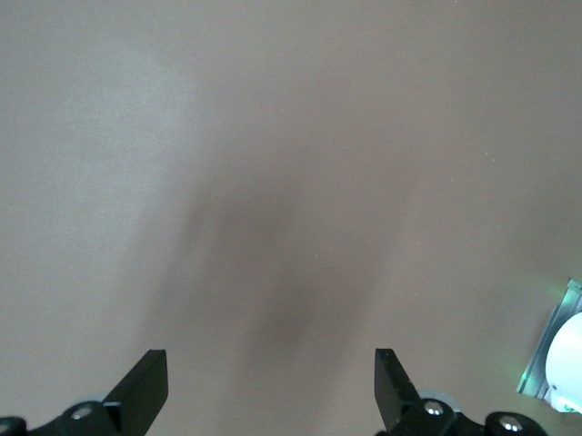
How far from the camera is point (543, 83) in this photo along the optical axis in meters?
0.465

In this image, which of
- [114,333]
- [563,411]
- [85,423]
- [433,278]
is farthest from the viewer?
[563,411]

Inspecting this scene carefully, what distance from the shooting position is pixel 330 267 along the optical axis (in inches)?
15.82

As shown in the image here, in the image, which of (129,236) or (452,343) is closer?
(129,236)

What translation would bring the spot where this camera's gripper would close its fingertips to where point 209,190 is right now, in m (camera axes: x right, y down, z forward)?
(-0.073, -0.094, 0.184)

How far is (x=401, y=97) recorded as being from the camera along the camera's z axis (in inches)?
15.82

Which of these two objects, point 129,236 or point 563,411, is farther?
point 563,411

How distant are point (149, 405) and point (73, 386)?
0.268m

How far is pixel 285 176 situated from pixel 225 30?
151 mm

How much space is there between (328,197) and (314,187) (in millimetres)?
21

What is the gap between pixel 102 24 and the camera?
0.989 ft

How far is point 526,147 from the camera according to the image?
18.53 inches

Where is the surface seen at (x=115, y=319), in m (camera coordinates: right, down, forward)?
(-0.172, 0.094, 0.336)

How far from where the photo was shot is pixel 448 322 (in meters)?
0.468

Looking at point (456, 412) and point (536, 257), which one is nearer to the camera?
point (456, 412)

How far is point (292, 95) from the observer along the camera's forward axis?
362 millimetres

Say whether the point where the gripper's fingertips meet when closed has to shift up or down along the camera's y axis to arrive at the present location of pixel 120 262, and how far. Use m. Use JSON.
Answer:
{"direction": "up", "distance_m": 0.024}

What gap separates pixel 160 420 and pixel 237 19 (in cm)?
41.0

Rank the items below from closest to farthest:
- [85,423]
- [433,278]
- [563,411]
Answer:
[85,423], [433,278], [563,411]

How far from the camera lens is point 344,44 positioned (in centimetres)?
37.2

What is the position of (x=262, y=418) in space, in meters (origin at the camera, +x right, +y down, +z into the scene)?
(-0.036, 0.225, 0.400)

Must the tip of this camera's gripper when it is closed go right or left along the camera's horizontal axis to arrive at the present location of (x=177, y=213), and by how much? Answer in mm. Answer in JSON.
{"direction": "left", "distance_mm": 102}

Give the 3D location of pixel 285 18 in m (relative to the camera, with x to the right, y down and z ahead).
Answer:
(-0.008, -0.203, 0.350)

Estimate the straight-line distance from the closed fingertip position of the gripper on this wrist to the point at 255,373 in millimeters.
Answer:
252

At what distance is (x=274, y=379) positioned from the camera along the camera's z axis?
398 mm

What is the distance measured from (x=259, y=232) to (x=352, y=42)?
226 mm

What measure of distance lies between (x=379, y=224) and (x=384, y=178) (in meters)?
0.054
